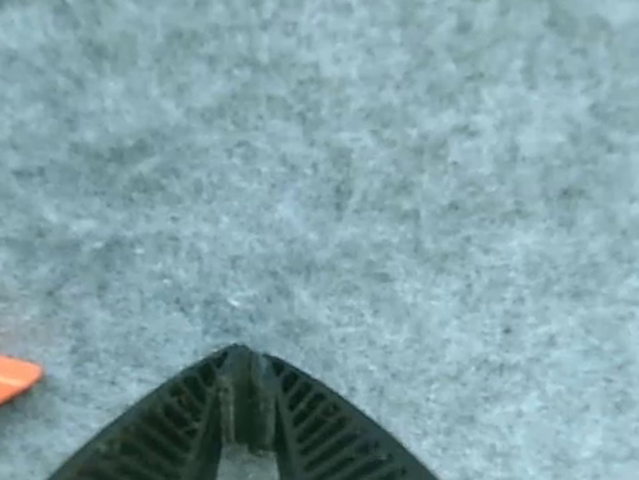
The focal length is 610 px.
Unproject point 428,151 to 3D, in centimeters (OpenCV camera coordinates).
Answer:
(1.9, -1.6, 11.1)

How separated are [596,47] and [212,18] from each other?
0.219ft

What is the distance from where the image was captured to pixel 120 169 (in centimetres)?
10.9

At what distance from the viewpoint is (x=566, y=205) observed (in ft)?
0.370

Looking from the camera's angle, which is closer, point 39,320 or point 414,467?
point 414,467

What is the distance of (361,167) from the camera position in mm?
111

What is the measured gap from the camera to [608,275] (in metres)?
0.115

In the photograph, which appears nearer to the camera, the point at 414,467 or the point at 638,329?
the point at 414,467

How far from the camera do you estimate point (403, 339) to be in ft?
0.382

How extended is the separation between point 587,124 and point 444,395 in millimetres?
56

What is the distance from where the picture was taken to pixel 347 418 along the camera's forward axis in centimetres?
9.8

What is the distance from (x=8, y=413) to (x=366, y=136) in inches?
3.41

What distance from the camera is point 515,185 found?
0.112 meters

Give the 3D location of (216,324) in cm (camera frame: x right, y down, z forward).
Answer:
(-2.0, 1.6, 11.4)

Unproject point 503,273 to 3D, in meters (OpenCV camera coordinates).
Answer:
(0.034, 0.006, 0.115)

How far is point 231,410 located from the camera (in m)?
0.106

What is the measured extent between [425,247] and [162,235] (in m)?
0.049

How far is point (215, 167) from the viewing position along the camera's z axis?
0.359 feet

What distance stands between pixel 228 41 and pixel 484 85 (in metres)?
0.046
